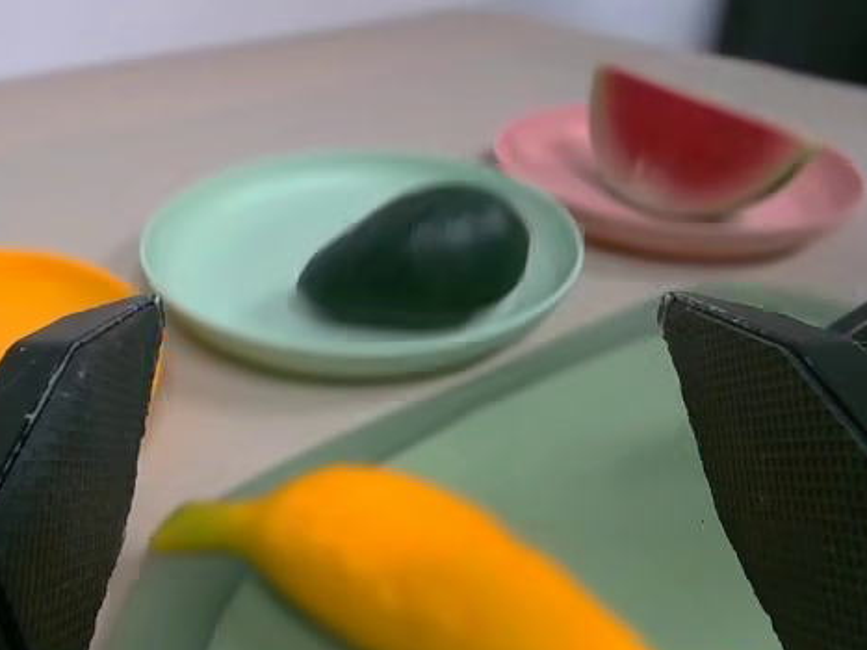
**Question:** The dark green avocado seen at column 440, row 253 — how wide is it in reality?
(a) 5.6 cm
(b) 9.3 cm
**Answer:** (a)

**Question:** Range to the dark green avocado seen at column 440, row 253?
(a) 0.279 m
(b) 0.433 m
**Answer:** (a)

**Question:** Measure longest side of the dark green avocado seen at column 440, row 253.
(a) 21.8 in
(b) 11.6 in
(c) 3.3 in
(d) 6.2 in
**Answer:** (c)

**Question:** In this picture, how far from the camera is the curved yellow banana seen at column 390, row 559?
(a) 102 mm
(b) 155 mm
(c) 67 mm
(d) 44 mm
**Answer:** (b)

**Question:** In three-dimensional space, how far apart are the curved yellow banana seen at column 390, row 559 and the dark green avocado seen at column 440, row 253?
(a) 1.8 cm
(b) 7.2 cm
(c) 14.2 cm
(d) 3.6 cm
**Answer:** (c)

